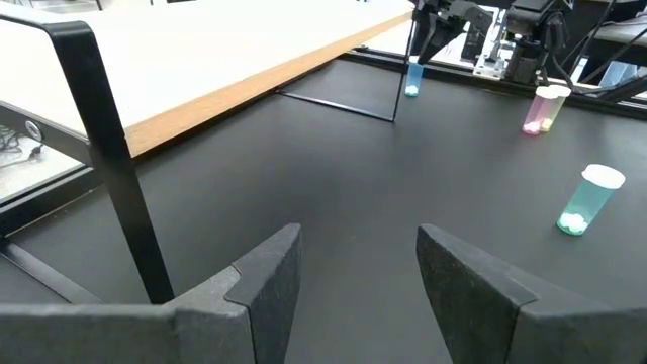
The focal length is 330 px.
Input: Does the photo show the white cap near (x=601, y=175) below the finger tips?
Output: no
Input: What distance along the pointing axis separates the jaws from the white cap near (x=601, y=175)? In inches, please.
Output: 6.2 in
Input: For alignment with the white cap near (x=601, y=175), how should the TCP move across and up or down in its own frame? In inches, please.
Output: right by 8.5 in, down by 1.1 in
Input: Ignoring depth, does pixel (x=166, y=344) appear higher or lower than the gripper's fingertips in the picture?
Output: lower
